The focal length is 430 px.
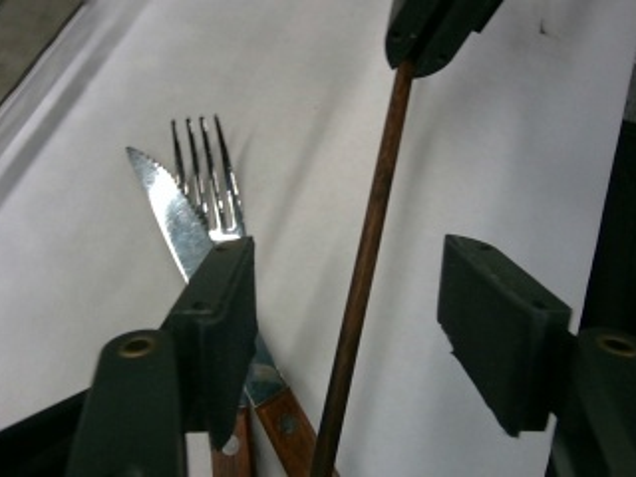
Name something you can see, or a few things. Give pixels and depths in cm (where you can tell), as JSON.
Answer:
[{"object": "serrated knife", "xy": [165, 209], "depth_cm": 16.2}, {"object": "fork", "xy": [209, 173], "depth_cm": 17.4}, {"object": "thin brown wooden stick", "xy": [370, 239]}]

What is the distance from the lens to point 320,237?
0.553 ft

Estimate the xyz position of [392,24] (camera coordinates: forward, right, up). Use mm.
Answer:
(127, 22, 63)

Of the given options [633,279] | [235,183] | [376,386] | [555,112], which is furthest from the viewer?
[633,279]

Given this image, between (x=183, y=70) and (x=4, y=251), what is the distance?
0.335 ft

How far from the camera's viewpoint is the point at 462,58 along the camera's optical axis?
0.200 meters

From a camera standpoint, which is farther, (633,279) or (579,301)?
(633,279)

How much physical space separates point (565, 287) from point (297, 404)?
4.44 inches

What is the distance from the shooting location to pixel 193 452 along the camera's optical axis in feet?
0.449

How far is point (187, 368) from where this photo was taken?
0.071 meters

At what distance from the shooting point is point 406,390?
0.501ft

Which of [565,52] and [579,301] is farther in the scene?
[565,52]

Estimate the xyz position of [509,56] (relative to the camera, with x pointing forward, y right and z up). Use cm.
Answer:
(20.3, 9.0, 8.6)

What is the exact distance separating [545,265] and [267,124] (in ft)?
0.416

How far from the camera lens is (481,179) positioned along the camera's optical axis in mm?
181

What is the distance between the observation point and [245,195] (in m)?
0.172

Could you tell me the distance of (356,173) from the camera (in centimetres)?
17.8

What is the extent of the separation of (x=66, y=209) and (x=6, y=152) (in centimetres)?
3.7
